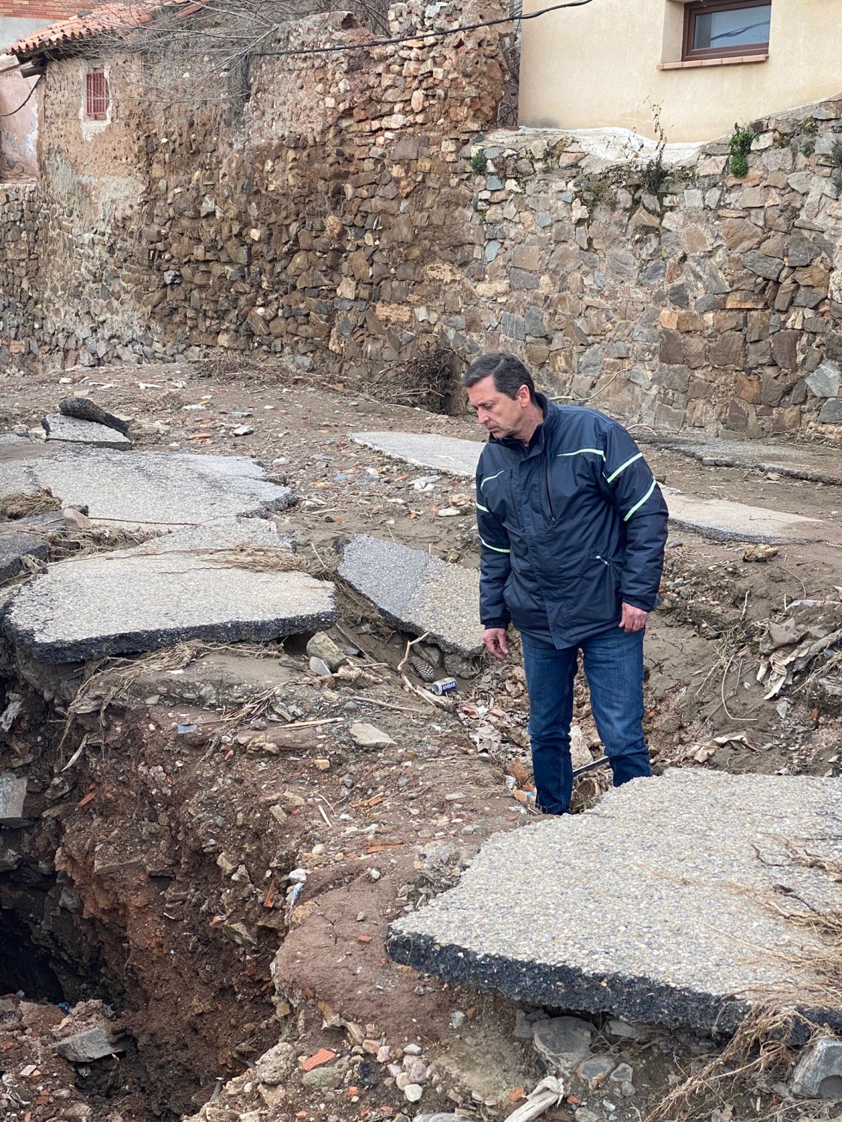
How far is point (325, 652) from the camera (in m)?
4.375
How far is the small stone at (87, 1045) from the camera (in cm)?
341.4
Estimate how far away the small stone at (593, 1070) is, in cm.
219.7
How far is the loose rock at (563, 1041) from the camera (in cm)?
226.2
